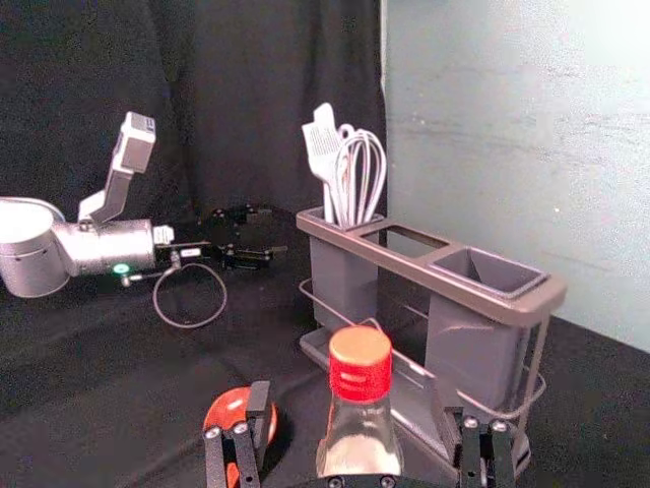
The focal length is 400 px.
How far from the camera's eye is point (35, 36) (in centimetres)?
66.4

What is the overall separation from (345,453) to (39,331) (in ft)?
1.607

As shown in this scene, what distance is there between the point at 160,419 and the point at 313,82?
80.4 centimetres

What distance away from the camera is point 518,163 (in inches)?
31.27

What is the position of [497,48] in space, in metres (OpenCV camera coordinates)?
(0.331, -0.376, 0.759)

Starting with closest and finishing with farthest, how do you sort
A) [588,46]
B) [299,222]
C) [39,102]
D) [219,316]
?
[299,222] → [219,316] → [588,46] → [39,102]

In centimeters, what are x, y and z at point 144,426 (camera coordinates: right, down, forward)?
(-16.4, 16.6, 36.2)

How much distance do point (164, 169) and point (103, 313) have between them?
15.40 inches

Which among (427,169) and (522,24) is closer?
(522,24)

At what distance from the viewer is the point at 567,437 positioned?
0.345 metres

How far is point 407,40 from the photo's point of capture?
0.904m

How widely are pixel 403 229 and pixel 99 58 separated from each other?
68.1cm

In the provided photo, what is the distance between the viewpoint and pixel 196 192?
91.2 cm

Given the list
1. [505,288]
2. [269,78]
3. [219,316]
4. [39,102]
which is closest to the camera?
[505,288]

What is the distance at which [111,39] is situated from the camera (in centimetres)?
71.6

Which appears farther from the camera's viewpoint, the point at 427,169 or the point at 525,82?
the point at 427,169

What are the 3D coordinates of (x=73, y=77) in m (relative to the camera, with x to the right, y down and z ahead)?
(-0.449, -0.299, 0.709)

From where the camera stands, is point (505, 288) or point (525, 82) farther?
point (525, 82)

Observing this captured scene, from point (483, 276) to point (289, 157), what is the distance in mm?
761

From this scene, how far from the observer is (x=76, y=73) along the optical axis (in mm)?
709

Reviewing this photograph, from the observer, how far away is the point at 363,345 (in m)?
0.186

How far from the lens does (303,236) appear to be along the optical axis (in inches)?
30.87

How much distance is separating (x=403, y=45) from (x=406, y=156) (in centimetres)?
25.4
